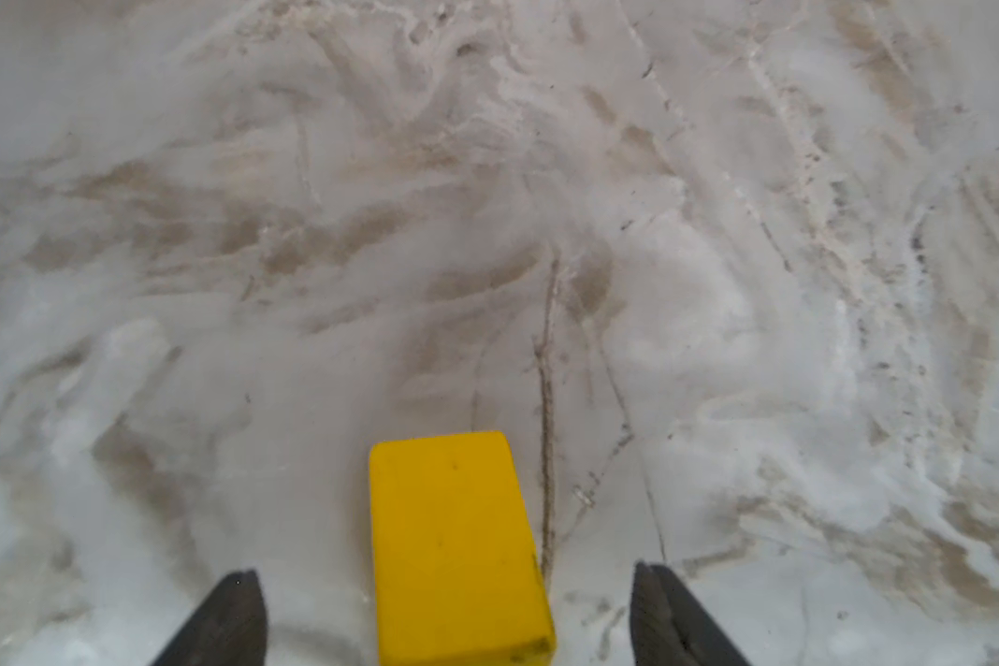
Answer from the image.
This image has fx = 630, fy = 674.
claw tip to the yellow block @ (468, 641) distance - 0.01 metres.
